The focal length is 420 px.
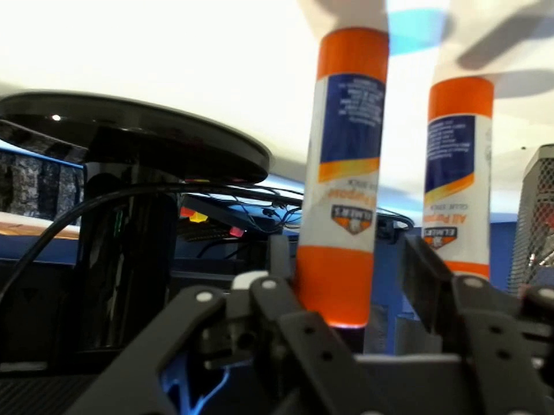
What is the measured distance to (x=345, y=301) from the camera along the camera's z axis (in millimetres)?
140

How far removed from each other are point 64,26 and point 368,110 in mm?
135

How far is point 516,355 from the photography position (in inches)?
3.35

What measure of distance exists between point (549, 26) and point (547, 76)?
0.129 feet

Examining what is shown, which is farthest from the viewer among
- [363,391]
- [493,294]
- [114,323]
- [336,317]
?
[114,323]

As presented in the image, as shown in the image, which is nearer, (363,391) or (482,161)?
(363,391)

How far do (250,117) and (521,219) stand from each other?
18.4 cm

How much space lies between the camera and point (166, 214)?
0.345 metres

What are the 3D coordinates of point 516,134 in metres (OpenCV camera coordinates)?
(0.140, -0.043, 0.251)

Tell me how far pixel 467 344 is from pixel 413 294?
6.0 cm

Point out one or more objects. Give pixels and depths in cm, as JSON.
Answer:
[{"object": "look-alike stick", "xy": [459, 144], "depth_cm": 18.2}]

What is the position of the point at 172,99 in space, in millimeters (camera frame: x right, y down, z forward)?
(-62, -64, 250)

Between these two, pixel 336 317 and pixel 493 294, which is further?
pixel 336 317

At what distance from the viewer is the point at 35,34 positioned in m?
0.190

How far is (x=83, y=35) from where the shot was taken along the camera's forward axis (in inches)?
7.34

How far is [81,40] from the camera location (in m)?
0.191

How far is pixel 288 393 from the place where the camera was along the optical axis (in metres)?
0.086

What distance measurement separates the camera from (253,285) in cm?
12.2
